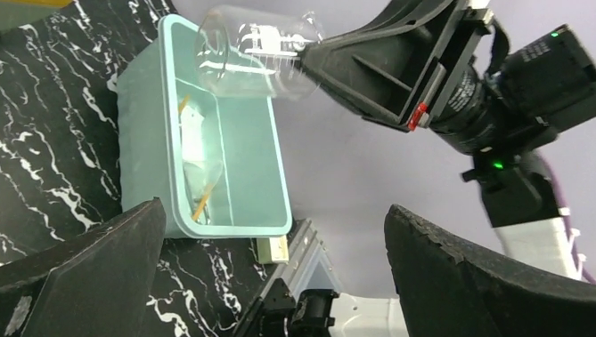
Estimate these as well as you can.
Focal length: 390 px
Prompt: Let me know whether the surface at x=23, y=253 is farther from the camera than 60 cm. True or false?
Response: false

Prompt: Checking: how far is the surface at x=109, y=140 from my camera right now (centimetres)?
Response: 51.5 cm

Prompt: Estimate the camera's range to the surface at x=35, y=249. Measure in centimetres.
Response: 40.1 cm

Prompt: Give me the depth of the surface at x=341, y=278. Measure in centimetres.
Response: 94.4 cm

